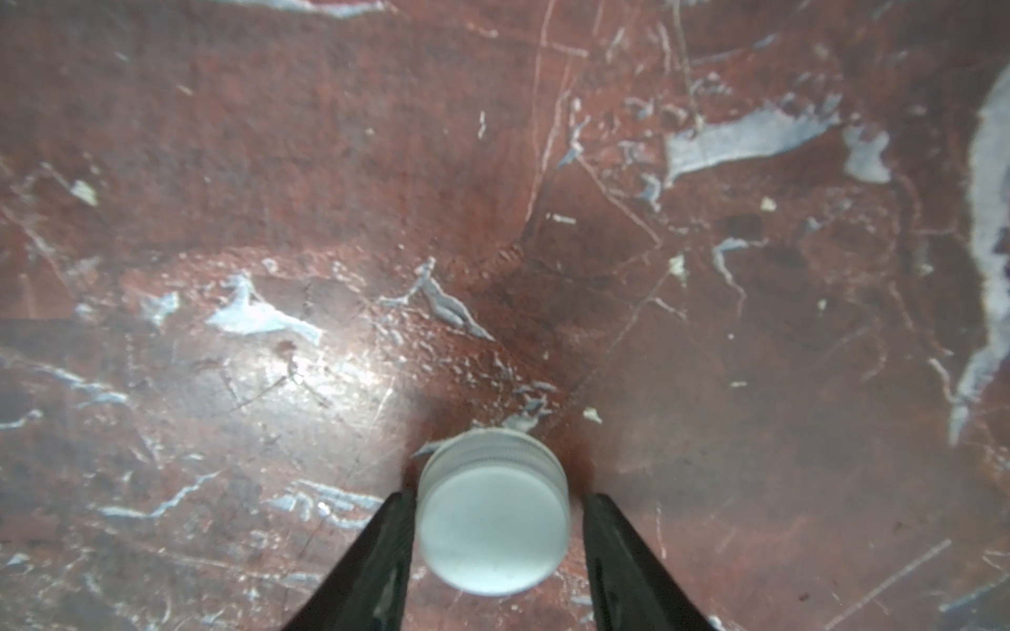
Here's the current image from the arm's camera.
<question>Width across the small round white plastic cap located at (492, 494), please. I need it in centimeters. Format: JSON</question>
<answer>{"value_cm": 3.7}</answer>
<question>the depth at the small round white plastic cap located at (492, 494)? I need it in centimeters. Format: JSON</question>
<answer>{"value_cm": 8.6}</answer>
